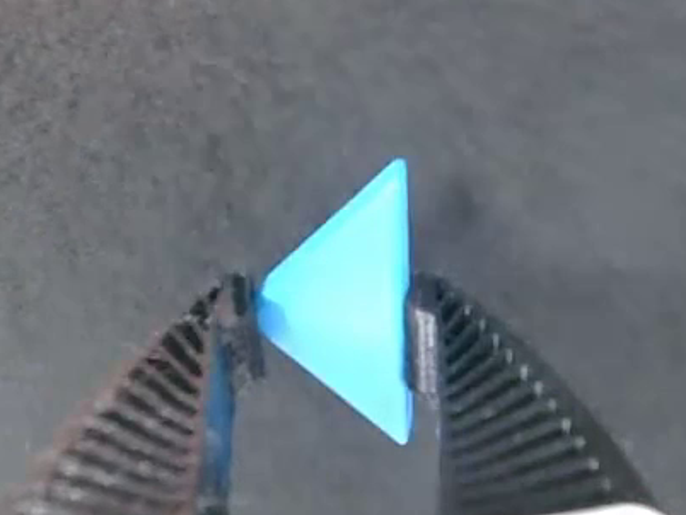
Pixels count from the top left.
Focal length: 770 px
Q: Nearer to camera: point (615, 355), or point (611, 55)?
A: point (611, 55)
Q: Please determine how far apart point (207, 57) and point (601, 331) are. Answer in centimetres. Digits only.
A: 9.2
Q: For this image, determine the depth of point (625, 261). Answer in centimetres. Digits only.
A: 14.3
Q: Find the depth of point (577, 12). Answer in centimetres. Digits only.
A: 12.0
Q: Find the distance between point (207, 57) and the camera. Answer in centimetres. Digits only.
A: 13.2
